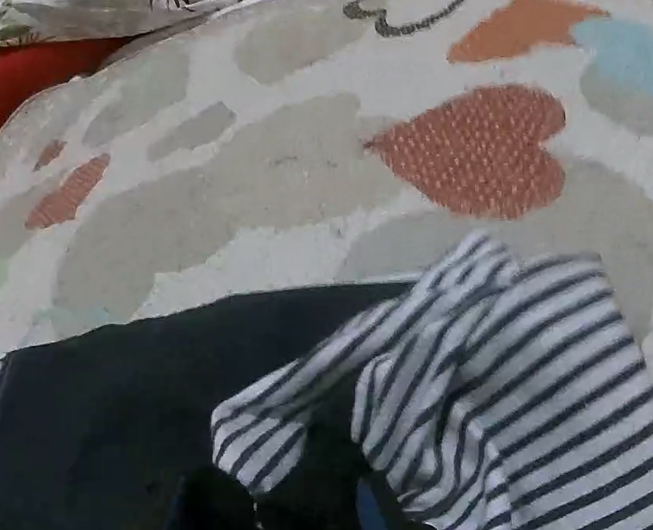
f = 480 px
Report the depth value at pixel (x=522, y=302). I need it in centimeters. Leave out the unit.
11.9

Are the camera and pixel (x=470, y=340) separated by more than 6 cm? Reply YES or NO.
YES

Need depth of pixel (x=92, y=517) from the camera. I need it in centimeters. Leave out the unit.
12.0

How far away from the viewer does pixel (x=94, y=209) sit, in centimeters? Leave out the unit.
29.6

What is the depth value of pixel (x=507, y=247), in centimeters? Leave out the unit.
16.4

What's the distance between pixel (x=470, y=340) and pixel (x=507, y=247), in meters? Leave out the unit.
0.059

